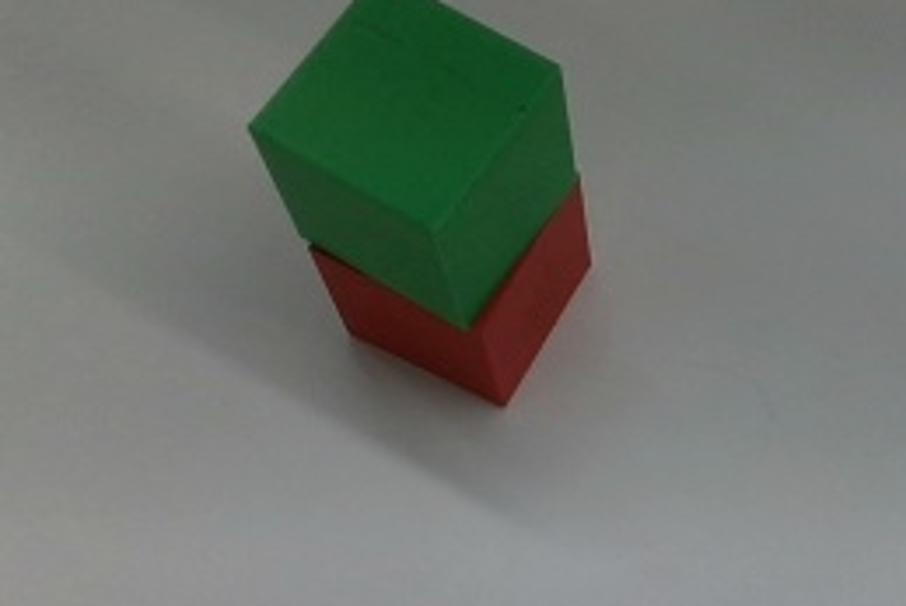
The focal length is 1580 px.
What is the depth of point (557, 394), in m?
0.430
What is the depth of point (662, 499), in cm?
41.9
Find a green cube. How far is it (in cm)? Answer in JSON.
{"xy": [411, 131], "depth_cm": 33.9}
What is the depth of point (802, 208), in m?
0.450
